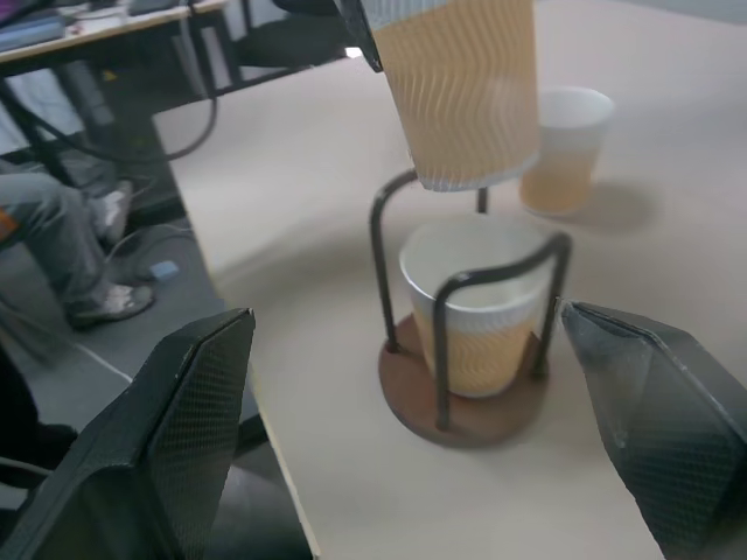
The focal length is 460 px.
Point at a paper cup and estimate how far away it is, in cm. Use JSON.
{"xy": [574, 113], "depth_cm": 36.5}
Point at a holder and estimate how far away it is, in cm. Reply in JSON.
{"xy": [486, 420], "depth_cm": 26.1}
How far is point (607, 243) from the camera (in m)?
0.361
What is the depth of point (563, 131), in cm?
33.4
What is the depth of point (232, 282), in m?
0.385
